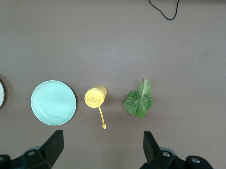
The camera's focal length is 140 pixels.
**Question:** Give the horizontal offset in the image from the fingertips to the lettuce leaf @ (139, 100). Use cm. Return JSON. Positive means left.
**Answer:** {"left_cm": -12.4}

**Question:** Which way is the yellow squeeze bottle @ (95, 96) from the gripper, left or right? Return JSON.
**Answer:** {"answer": "left"}

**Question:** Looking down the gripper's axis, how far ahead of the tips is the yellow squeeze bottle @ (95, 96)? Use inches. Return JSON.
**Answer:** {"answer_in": 10.5}

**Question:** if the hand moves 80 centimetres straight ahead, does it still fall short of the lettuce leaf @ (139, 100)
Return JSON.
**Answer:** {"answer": false}

